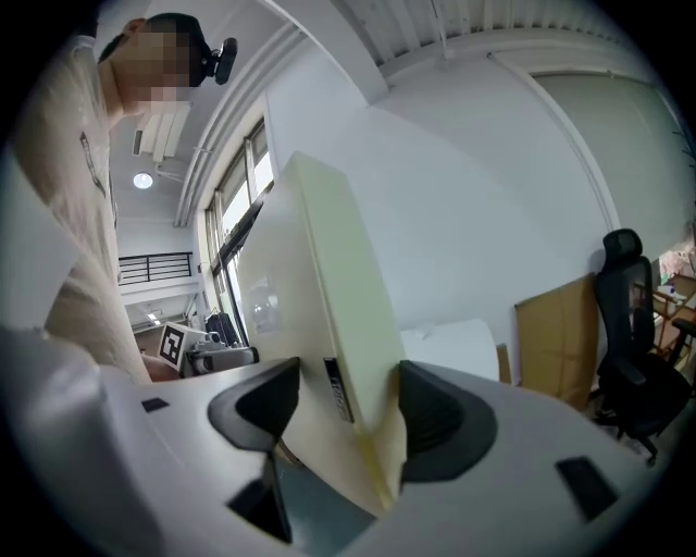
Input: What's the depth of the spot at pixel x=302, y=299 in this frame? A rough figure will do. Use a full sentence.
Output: The distance between the camera and the spot at pixel x=302, y=299 comes out to 10 centimeters.
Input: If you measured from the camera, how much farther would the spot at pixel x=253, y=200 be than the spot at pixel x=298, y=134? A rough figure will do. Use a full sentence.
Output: The spot at pixel x=253, y=200 is more remote from the camera than the spot at pixel x=298, y=134 by 86 centimeters.
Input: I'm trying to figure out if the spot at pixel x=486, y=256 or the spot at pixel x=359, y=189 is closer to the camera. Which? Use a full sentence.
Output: For the spot at pixel x=486, y=256 versus the spot at pixel x=359, y=189, closer to the camera is the spot at pixel x=486, y=256.
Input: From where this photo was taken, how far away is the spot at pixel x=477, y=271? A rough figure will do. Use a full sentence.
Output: The camera sees the spot at pixel x=477, y=271 at a depth of 76 centimeters.
